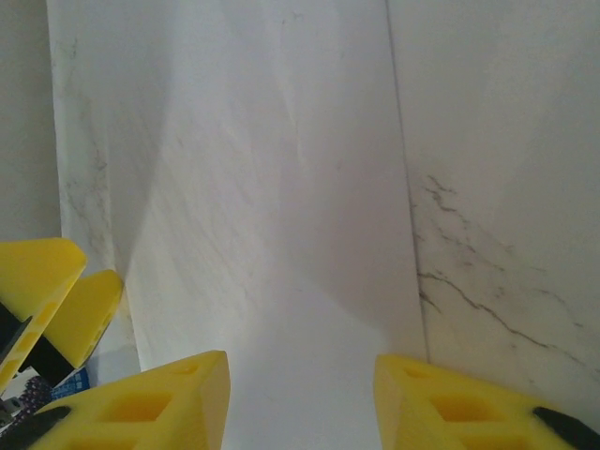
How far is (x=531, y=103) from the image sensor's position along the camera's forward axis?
6.4 cm

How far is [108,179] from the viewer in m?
0.238

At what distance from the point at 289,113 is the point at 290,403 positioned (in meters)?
0.097

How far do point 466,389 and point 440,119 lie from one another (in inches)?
2.12

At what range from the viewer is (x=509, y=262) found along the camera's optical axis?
0.070 metres

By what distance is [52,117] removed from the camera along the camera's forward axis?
0.353 meters

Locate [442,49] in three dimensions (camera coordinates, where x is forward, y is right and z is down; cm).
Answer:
(7.3, 2.8, -3.6)

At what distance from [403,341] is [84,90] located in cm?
26.1

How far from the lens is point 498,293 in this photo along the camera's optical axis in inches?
2.84

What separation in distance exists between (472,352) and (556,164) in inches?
1.61

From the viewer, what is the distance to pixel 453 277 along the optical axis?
79 millimetres

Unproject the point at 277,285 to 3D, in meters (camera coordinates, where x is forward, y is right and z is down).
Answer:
(0.124, -0.007, 0.019)

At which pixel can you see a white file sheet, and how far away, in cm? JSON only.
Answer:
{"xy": [282, 187], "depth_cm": 11.4}

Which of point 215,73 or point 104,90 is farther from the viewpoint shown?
point 104,90

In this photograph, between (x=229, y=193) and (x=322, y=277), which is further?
(x=229, y=193)

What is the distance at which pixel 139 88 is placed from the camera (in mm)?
182

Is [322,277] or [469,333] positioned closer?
[469,333]

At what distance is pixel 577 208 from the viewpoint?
0.200ft
